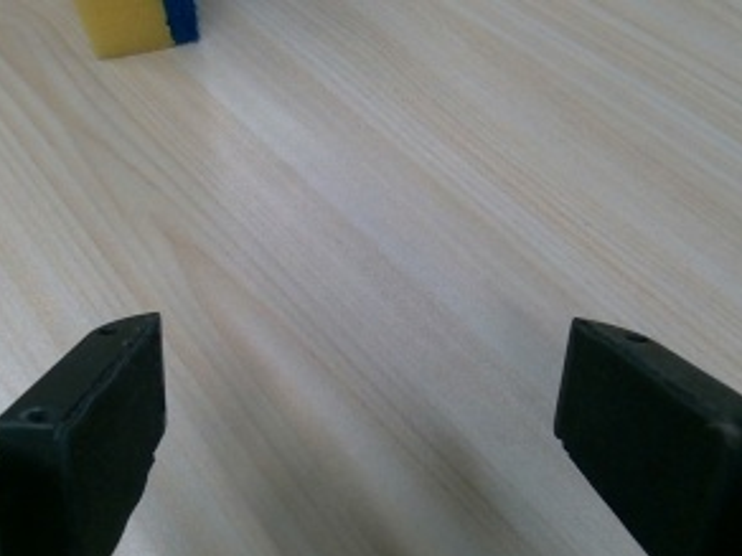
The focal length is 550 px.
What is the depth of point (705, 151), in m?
0.158
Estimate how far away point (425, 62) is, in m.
0.172
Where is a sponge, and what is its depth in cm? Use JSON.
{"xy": [133, 34], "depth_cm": 16.8}
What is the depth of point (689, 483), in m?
0.069
